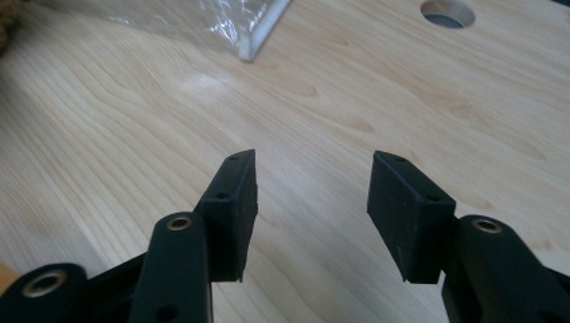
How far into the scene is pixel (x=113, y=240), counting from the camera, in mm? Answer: 162
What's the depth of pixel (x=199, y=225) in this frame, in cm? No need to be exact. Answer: 7
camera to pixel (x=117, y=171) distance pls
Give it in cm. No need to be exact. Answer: 18
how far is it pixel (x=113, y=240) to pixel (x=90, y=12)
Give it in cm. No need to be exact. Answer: 23
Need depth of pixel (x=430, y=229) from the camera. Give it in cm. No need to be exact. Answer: 7
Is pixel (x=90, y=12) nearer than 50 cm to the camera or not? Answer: yes
